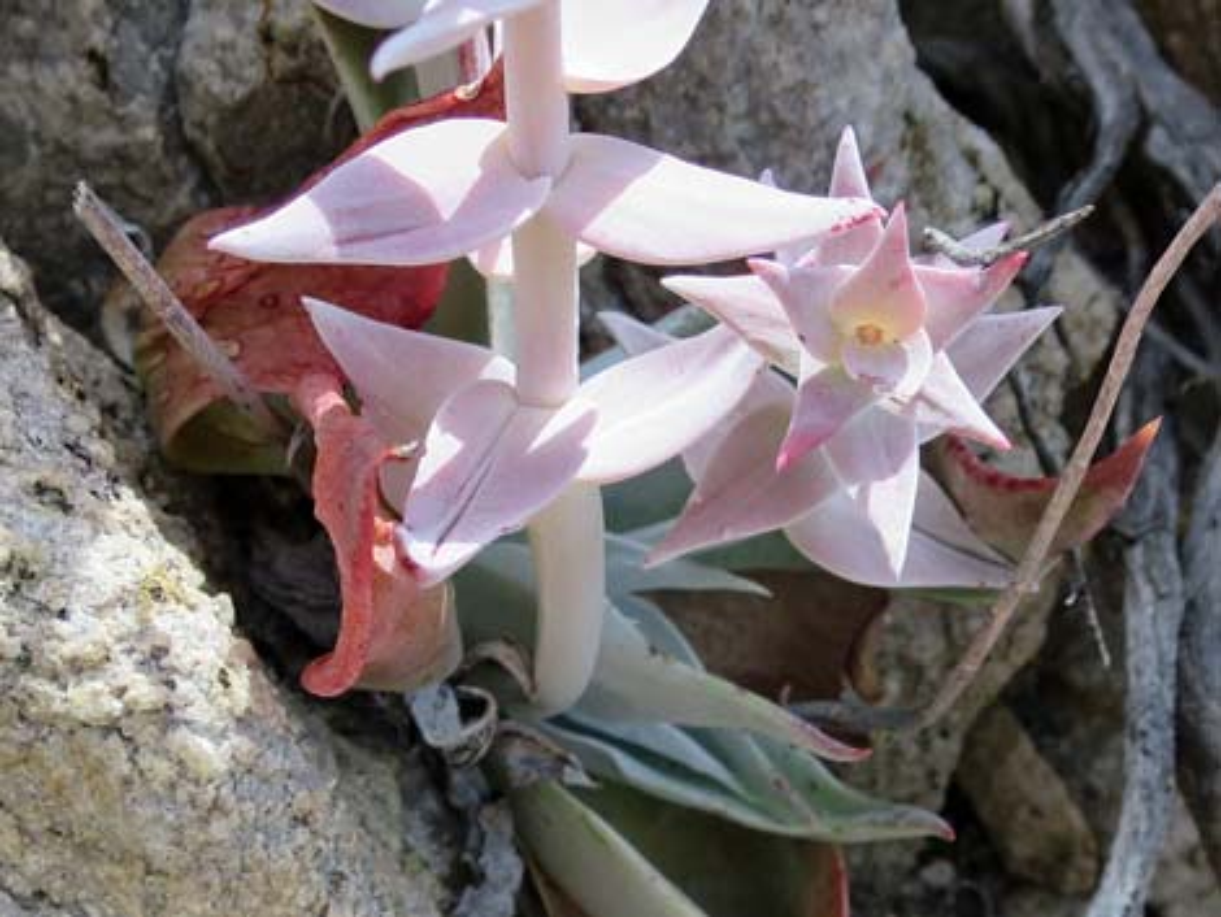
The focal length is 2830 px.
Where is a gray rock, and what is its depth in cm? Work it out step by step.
Pixel: (1027, 806)
Edge pixels: (975, 723), (1079, 892)
Span in the image = √((1079 − 975)² + (892 − 723)²) = 198 px
Real span ≈ 3.5 cm
Distance = focal length × real span ÷ span in the image = 2830 × 3.5 ÷ 198 = 50.0 cm
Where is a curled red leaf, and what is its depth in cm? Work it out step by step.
Pixel: (367, 562)
Edge pixels: (323, 375), (401, 689)
Span in the image = √((401 − 323)² + (689 − 375)²) = 324 px
Real span ≈ 4.0 cm
Distance = focal length × real span ÷ span in the image = 2830 × 4.0 ÷ 324 = 34.9 cm
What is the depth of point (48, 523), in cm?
35.0
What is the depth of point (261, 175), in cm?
45.7
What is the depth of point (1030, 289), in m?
0.470
